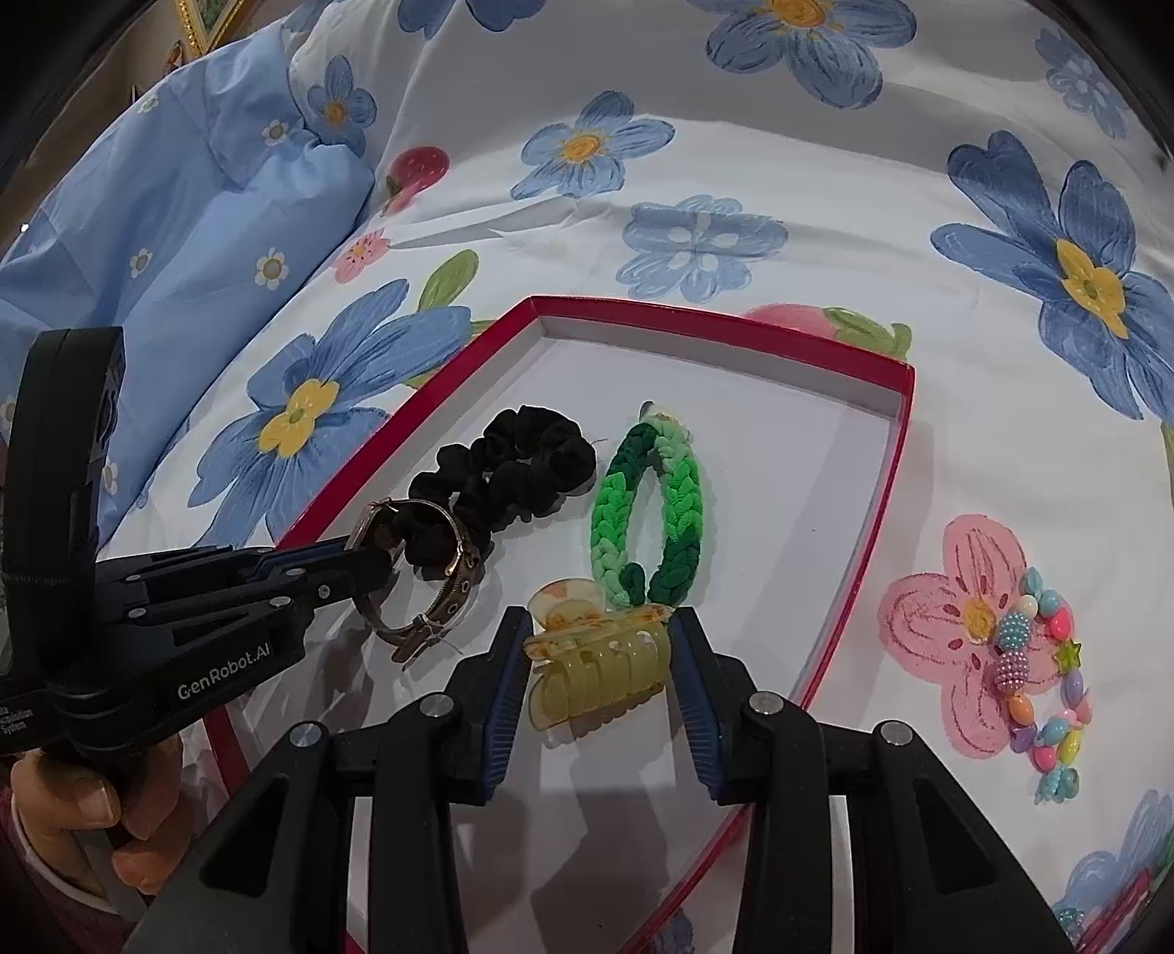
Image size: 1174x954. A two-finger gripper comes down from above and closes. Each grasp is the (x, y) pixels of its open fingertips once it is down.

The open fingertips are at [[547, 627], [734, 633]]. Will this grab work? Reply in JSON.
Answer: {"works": false, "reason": "slips"}

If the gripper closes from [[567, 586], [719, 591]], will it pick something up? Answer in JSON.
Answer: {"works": false, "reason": "slips"}

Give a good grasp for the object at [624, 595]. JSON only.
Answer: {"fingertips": [[569, 509], [732, 503]]}

